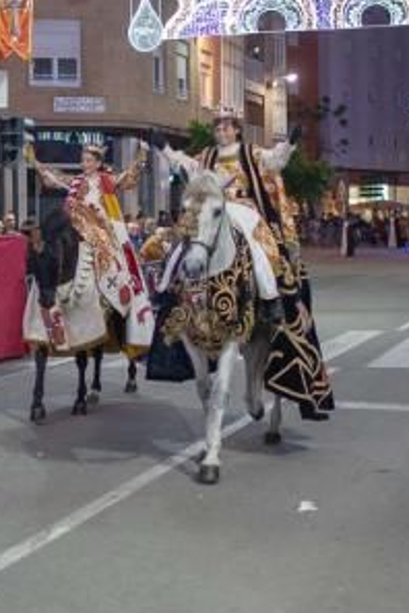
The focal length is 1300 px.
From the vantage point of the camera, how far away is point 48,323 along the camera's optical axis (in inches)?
451

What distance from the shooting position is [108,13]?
45781mm

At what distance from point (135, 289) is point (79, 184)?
1081 millimetres

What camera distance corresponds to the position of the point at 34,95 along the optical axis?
1791 inches

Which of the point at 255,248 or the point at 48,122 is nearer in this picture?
the point at 255,248

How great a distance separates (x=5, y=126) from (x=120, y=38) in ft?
84.0

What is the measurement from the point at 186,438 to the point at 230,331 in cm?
179

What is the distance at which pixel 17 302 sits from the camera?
16704 millimetres

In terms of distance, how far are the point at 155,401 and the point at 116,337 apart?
1002mm

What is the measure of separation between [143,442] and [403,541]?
3.30m

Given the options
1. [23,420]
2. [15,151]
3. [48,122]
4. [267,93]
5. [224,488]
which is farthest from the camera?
[267,93]

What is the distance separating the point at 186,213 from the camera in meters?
8.42

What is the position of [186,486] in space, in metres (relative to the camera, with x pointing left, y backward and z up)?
(0.12, -8.40, -1.15)

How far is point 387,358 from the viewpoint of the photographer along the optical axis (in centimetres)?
1659

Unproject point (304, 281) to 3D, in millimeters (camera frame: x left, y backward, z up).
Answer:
(-749, -9843, 189)

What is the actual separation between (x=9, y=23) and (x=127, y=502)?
69.0 feet

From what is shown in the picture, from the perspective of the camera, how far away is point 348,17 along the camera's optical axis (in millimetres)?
27041

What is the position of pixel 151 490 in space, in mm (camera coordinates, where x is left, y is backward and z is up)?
(337, -8277, -1163)

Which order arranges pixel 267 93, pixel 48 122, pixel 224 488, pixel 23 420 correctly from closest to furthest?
pixel 224 488
pixel 23 420
pixel 48 122
pixel 267 93

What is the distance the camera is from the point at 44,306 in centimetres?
1140

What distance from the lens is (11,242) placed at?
16466mm

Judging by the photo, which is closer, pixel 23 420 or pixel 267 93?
pixel 23 420

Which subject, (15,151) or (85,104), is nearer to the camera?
(15,151)
